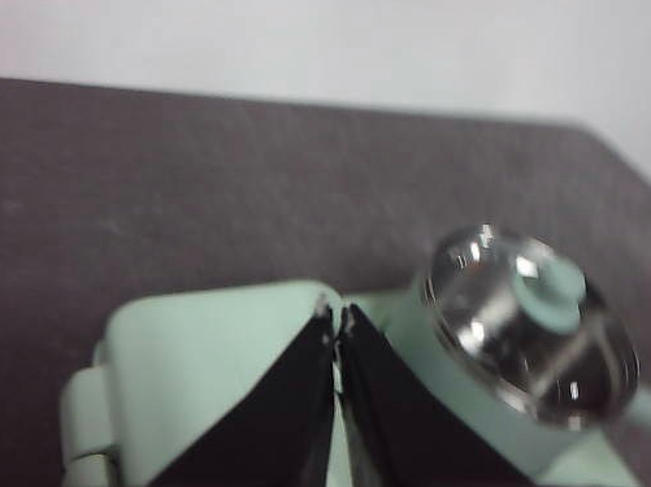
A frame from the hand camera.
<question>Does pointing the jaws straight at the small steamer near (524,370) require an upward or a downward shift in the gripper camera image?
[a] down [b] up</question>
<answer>a</answer>
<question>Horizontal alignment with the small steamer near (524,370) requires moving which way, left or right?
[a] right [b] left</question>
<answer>a</answer>
